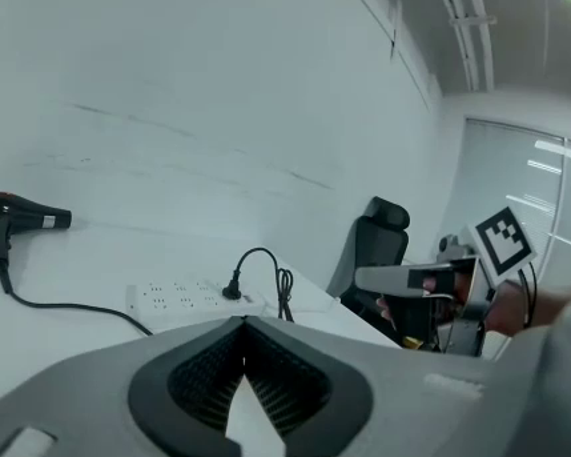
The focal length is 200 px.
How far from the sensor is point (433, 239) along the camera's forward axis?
81.70 inches

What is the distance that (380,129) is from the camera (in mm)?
1132

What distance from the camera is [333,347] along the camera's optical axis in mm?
75

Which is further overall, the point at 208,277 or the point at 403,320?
the point at 208,277

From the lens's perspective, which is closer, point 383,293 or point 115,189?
point 383,293

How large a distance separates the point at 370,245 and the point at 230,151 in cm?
105.4

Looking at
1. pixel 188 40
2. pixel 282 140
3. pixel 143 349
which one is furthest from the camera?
pixel 282 140

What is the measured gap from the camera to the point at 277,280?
40.2 cm

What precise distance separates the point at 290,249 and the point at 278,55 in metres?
0.808

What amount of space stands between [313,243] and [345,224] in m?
0.266

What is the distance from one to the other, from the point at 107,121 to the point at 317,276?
1.186 metres

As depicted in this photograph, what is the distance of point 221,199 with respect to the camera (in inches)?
25.23

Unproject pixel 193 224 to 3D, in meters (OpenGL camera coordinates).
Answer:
(-0.297, 0.012, -0.606)

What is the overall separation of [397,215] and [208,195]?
1256 millimetres

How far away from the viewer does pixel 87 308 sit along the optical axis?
0.642 feet

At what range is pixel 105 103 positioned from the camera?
330 millimetres

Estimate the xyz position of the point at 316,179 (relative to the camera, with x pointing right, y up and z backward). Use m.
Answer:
(0.141, 0.221, -0.900)

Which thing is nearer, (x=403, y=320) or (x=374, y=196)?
(x=403, y=320)

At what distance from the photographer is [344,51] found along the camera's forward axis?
773 millimetres

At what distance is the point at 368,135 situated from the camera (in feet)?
3.495

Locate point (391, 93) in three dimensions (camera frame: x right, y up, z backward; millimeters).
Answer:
(734, 866, -1132)

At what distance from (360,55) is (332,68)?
0.283 metres

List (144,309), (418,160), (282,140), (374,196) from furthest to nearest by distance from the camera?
(418,160)
(374,196)
(282,140)
(144,309)
